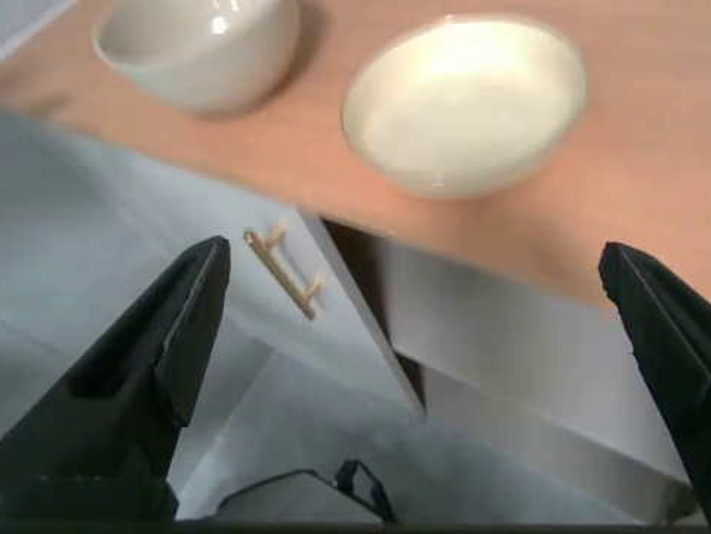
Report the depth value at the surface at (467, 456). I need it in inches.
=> 34.7 in.
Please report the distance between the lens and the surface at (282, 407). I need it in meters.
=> 1.051 m.
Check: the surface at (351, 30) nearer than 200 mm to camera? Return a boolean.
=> False
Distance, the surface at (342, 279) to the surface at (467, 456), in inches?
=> 22.9 in.
